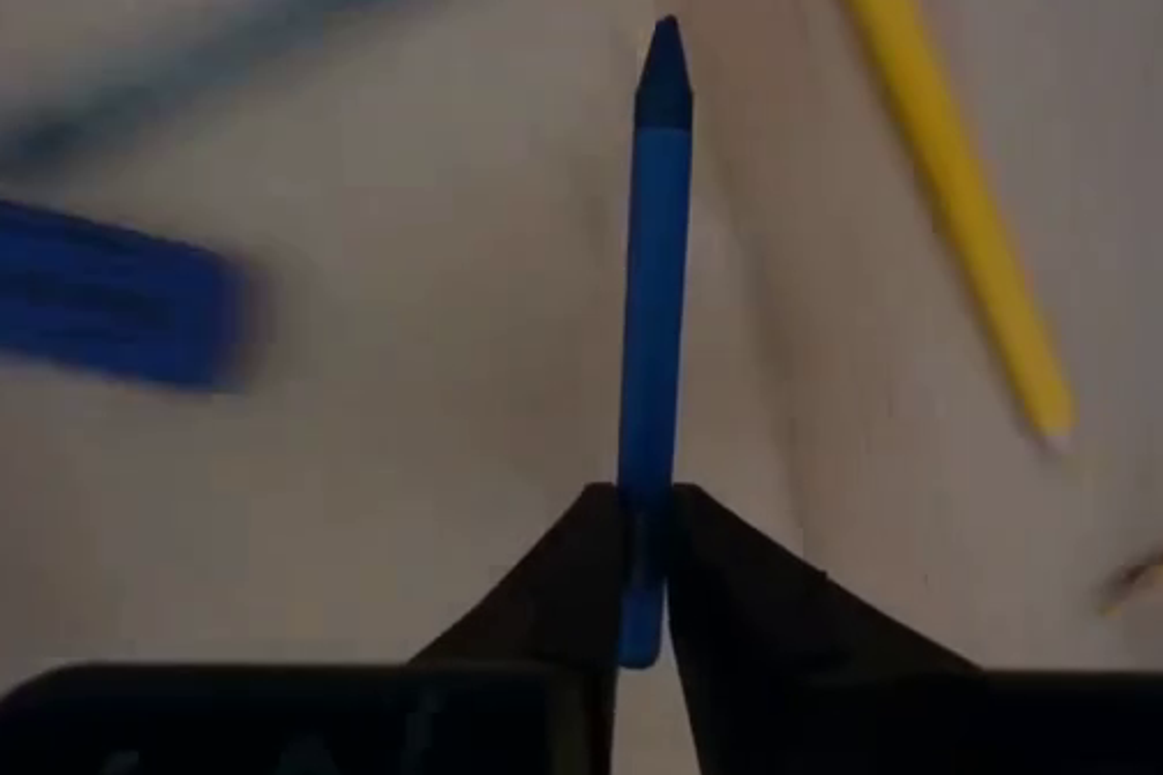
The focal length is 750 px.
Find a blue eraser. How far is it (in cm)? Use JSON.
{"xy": [35, 284], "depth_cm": 10.1}
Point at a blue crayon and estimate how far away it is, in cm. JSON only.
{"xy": [640, 478], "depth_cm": 9.6}
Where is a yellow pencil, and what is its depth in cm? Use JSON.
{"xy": [1025, 351], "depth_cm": 13.2}
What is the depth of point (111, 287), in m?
0.102
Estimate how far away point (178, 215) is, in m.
0.107
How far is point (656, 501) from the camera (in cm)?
9.7
